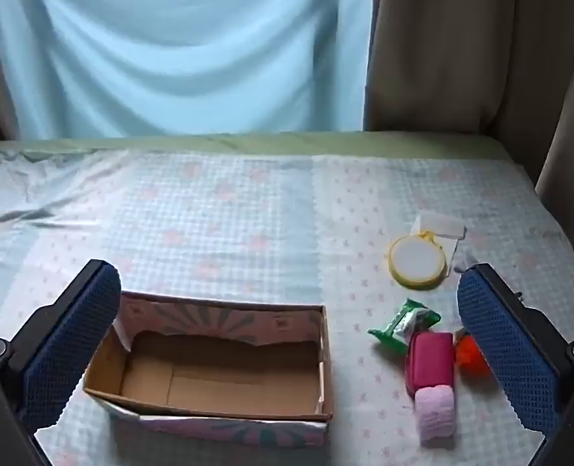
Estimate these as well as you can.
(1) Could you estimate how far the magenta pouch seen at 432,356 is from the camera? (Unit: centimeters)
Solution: 54.9 centimeters
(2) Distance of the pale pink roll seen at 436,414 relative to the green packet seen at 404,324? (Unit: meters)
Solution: 0.155 meters
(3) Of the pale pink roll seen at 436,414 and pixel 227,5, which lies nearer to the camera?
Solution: The pale pink roll seen at 436,414
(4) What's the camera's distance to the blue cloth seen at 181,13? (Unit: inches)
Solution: 39.3 inches
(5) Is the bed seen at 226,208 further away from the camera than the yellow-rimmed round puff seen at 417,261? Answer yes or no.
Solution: Yes
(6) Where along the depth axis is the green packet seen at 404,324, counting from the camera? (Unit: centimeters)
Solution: 58.5 centimeters
